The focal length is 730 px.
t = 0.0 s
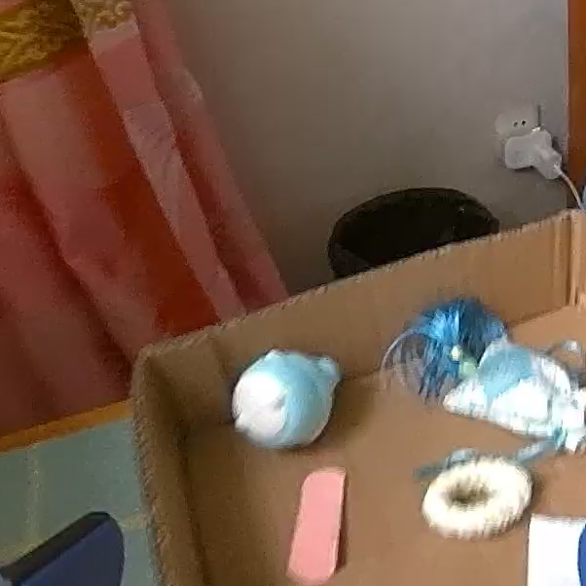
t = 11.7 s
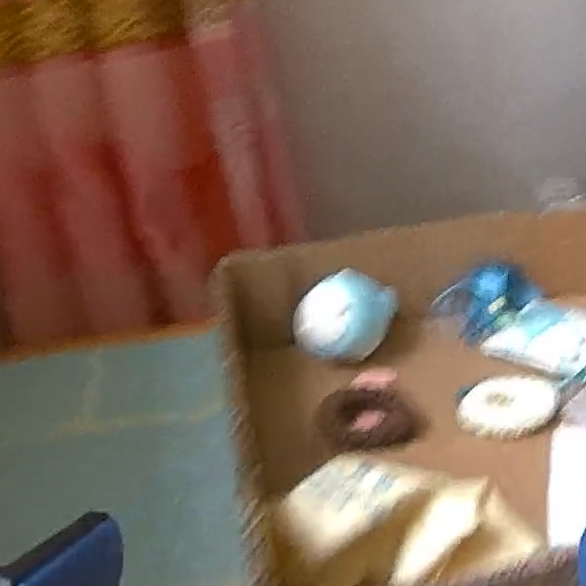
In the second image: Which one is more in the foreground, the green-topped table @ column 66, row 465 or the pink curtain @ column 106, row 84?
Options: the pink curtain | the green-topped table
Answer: the green-topped table
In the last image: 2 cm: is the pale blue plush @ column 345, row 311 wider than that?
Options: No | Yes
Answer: Yes
